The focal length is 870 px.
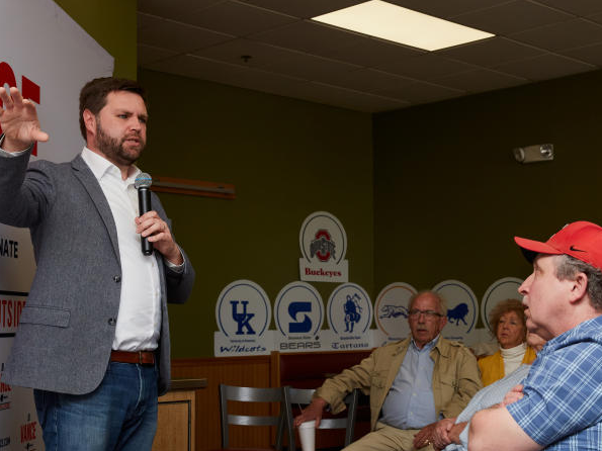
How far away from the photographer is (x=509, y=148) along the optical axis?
26.2 ft

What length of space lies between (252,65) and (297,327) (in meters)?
2.43

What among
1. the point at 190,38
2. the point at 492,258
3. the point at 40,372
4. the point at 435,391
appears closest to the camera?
the point at 40,372

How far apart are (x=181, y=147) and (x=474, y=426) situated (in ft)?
20.0

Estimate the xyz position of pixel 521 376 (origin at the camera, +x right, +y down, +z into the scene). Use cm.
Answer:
(86, 59, 335)

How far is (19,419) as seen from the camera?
299cm

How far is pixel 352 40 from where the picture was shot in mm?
6646

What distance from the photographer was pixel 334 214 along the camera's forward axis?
8724 mm

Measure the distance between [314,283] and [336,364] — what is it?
3.85 feet

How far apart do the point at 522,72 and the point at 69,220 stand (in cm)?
569

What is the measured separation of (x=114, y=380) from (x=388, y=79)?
5696 mm

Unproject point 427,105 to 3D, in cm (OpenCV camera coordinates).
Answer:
(126, -119, 869)

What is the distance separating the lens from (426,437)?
4.25m

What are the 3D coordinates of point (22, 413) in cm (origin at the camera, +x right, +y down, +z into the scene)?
(-94, 64, 301)

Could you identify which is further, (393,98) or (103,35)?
(393,98)

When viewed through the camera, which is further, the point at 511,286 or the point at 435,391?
the point at 511,286

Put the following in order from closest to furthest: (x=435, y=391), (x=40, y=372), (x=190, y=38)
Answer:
(x=40, y=372) < (x=435, y=391) < (x=190, y=38)

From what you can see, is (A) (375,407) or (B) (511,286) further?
(B) (511,286)

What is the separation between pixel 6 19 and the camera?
2966mm

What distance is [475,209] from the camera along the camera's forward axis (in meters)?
8.23

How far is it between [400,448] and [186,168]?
3775 millimetres

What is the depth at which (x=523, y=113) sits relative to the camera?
7880 millimetres

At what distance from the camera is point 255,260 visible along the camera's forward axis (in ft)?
26.2
